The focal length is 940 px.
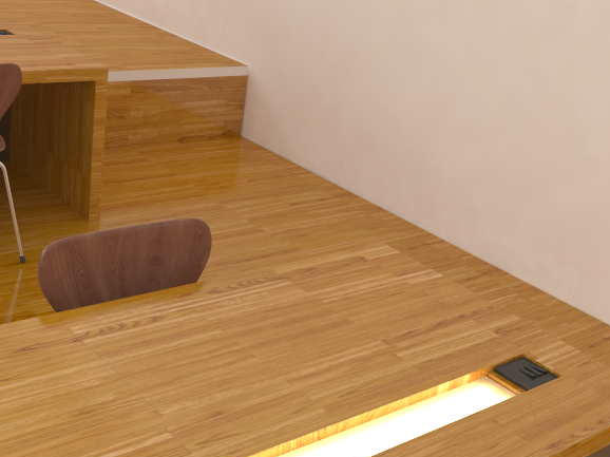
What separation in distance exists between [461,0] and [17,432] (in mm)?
2848

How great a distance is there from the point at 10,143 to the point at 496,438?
312 cm

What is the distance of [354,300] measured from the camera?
192 centimetres

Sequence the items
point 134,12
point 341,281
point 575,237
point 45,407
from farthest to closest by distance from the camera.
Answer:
point 134,12
point 575,237
point 341,281
point 45,407

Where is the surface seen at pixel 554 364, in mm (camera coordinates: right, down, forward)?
(477, 260, 1778)

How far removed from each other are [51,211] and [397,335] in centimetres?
222

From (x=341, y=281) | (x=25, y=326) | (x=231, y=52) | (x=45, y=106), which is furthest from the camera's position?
(x=231, y=52)

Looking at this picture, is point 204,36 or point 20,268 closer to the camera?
point 20,268

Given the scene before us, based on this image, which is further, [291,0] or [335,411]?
[291,0]

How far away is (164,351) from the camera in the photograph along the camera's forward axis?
1.63m

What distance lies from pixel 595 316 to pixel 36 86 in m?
2.38

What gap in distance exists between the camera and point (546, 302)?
11.5ft

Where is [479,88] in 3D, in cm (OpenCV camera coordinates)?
(70, -56, 372)

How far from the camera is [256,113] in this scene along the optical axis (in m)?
4.85

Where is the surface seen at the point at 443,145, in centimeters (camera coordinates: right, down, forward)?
(58, -35, 391)

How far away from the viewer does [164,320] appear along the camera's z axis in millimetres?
1733

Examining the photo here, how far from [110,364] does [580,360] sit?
0.90 m

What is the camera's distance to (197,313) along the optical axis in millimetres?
1773

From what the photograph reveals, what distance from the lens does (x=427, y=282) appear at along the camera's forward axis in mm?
2053

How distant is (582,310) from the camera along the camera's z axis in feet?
11.5

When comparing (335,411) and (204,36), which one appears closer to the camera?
(335,411)

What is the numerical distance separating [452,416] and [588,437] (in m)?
0.23

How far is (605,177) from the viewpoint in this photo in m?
3.34
